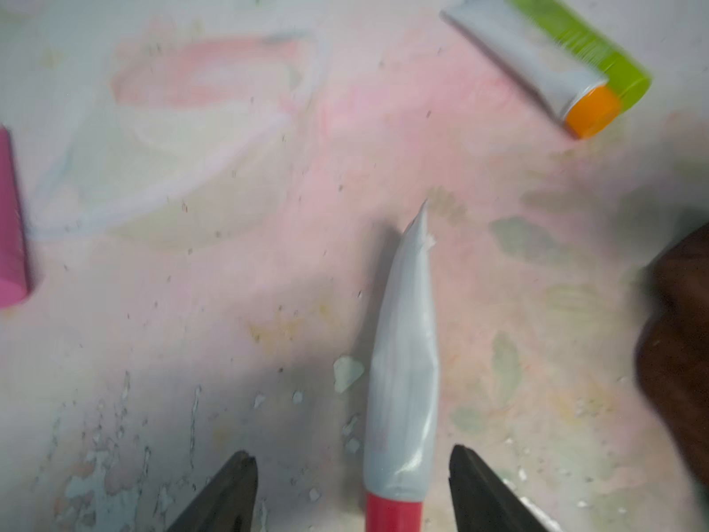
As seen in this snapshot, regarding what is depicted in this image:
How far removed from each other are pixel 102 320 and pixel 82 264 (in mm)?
43

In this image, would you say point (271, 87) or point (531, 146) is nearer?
point (531, 146)

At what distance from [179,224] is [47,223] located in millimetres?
95

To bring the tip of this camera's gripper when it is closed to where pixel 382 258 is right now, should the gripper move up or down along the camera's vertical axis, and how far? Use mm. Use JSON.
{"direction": "up", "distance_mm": 58}

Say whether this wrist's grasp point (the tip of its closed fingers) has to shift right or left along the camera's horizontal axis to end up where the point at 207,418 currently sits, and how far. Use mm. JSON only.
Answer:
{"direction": "left", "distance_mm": 84}

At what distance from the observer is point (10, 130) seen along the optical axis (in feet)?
0.79

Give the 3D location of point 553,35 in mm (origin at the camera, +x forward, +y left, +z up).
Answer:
(242, -157, 170)

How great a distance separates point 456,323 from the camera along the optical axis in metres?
0.19

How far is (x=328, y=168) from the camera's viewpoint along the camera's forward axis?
225mm

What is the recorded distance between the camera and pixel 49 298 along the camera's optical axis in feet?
0.63

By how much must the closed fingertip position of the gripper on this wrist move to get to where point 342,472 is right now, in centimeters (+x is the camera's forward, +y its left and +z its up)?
(6.4, 0.7, -5.1)

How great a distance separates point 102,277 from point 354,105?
215mm

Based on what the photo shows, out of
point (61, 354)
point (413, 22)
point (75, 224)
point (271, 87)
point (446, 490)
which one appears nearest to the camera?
point (446, 490)

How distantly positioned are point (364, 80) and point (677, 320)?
0.869 feet

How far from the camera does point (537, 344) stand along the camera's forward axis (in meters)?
0.18

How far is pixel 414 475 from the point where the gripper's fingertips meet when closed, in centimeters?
6.0

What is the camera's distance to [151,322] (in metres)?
0.19

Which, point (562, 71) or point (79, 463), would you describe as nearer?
point (79, 463)

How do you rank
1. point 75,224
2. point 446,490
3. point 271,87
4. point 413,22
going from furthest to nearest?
point 413,22 → point 271,87 → point 75,224 → point 446,490

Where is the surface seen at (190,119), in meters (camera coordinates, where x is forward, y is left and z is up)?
(0.242, 0.130, 0.109)

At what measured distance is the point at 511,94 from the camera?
24.6 centimetres

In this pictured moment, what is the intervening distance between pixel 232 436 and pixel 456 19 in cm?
35.1

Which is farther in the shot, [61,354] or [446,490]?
[61,354]

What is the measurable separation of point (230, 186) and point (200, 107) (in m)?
0.08

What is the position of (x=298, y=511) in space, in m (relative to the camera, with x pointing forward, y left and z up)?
(0.151, 0.029, -0.120)

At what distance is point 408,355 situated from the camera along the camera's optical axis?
0.487ft

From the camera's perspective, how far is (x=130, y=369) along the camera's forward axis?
0.18 meters
